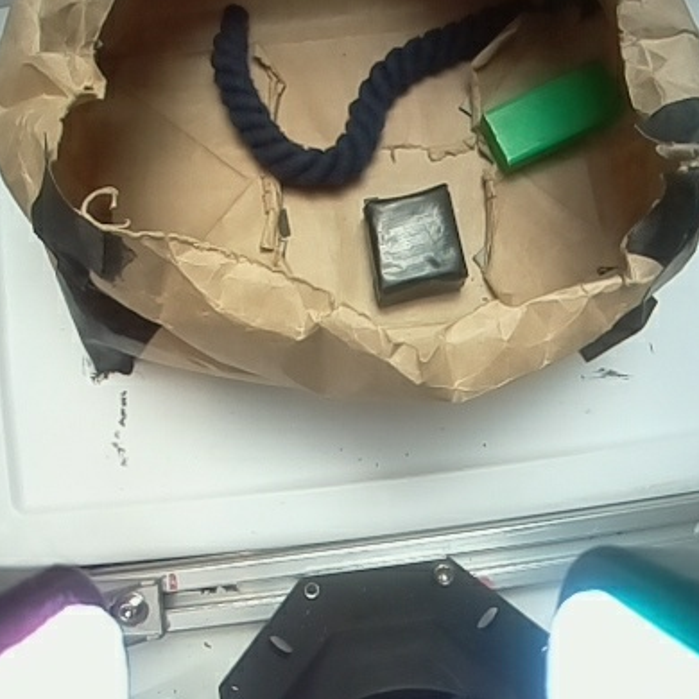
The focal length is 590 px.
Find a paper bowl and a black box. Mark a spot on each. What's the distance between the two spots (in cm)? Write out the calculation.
Paper bowl: at (310, 325), depth ≈ 16.8 cm
Black box: at (414, 242), depth ≈ 26.9 cm
Offset in the image plane ≈ 6.8 cm
Depth offset = 26.9 − 16.8 = 10.1 cm
Straight-line distance = √(offset in the image plane² + depth offset²) = √(6.8² + 10.1²) = 12.2 cm
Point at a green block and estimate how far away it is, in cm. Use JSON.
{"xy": [551, 119], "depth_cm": 27.1}
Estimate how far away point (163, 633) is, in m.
0.276
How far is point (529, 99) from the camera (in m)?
0.273
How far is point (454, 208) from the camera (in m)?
0.291
